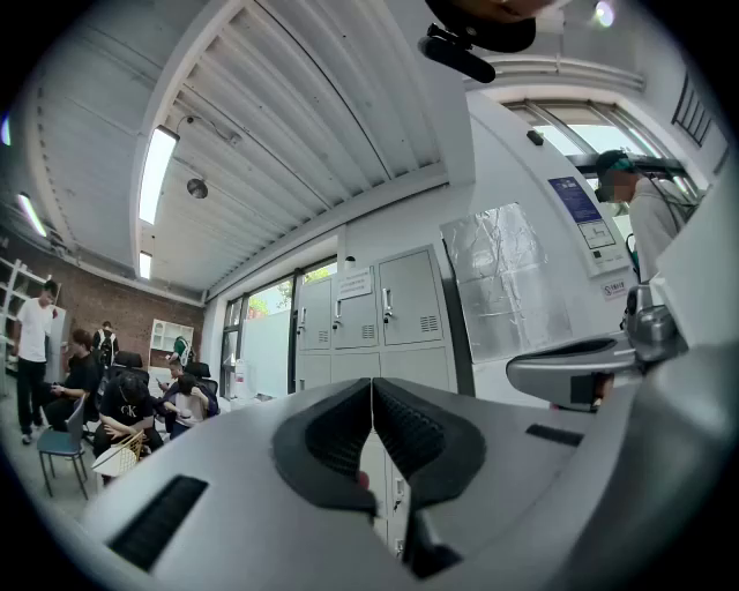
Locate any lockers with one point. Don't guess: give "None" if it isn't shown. (388, 314)
